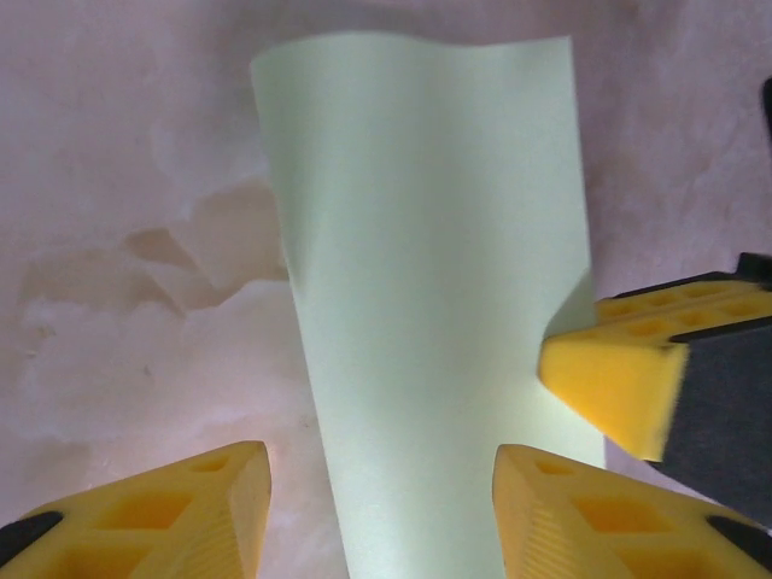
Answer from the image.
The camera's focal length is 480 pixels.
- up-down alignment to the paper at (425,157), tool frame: 0.05 m up.
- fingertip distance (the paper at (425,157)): 0.09 m.
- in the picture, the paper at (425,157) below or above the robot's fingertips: Above.
